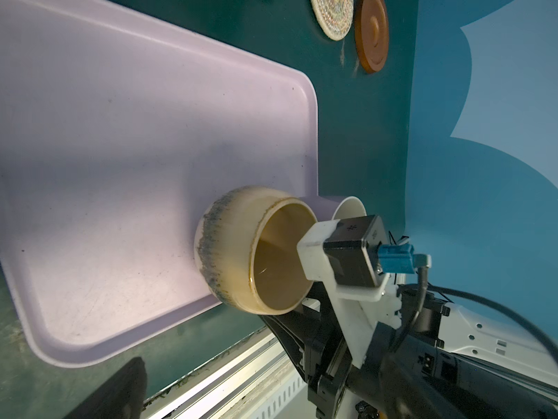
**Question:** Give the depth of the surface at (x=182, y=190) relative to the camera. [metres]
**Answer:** 0.200 m, roughly.

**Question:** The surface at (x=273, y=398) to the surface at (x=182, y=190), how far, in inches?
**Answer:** Approximately 11.7 in.

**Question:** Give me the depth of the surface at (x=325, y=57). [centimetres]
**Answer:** About 34.2 cm.

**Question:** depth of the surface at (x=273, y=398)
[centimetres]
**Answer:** 31.2 cm, roughly.

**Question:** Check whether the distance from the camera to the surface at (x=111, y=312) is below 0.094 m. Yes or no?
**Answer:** No.

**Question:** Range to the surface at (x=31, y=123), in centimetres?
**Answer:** Depth: 13.0 cm.

